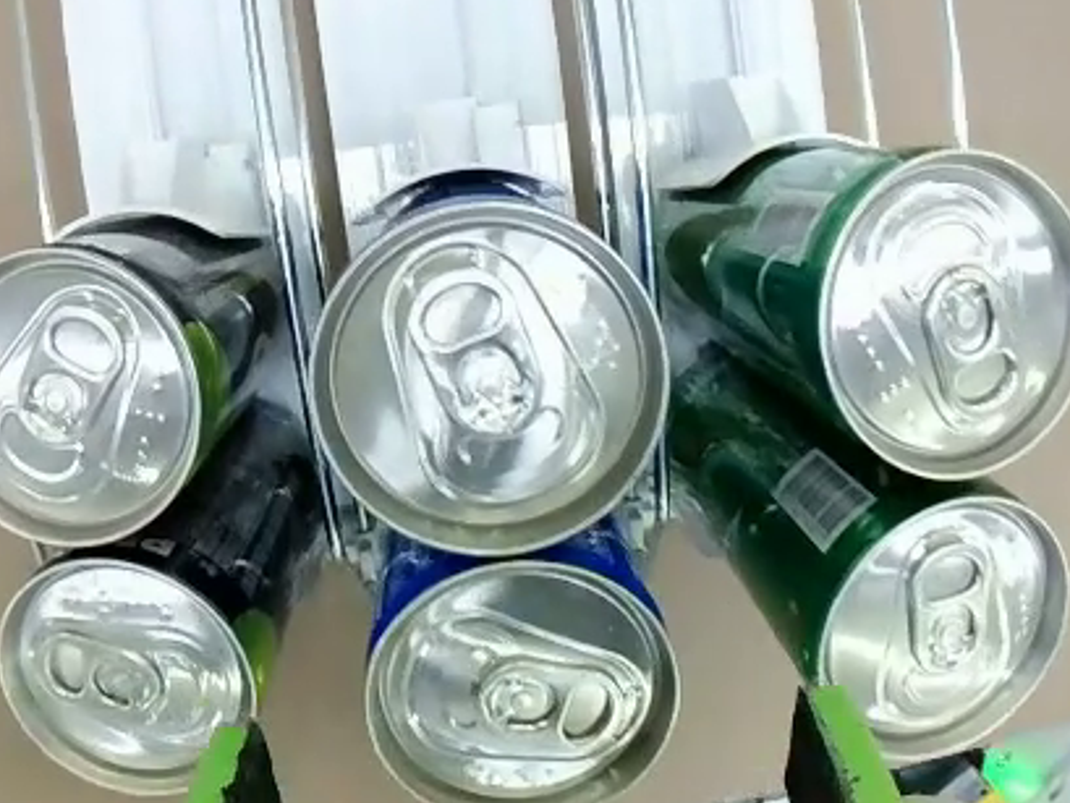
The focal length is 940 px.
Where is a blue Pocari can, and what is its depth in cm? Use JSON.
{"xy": [521, 676], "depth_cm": 15.0}
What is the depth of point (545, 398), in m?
0.133
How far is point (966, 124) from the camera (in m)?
0.253
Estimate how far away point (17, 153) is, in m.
0.250
